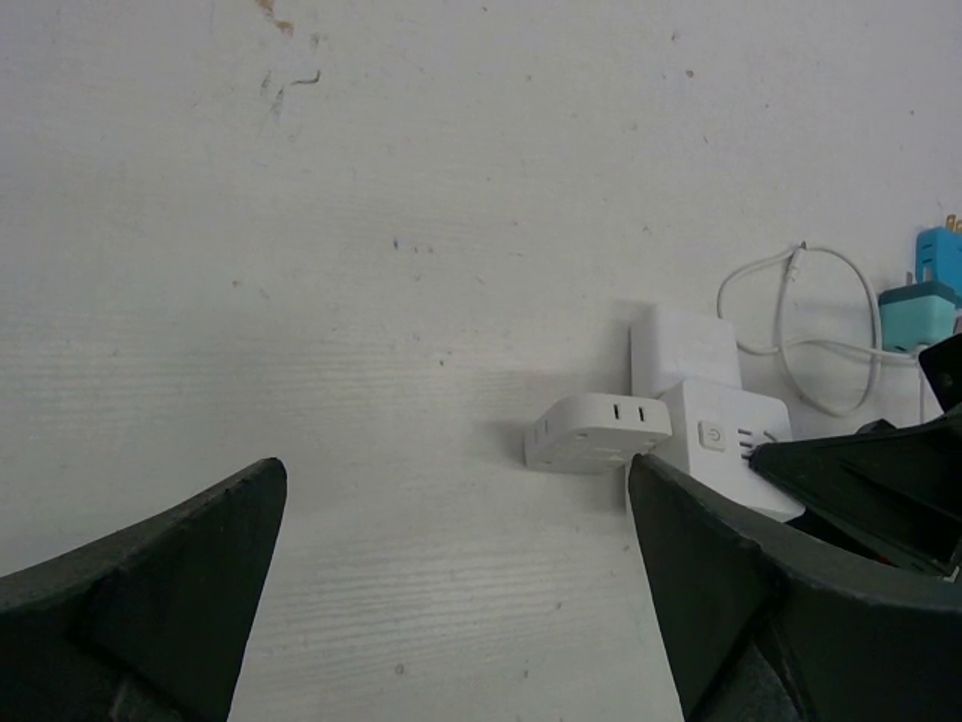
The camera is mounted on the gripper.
From the fingertips, the distance to the teal charger @ 917,312 comes to 41.1 centimeters.
For alignment with the white square adapter @ 592,432, the direction of travel is right.
Seen from the camera, the white square adapter @ 592,432 lies at a depth of 25.5 centimeters.
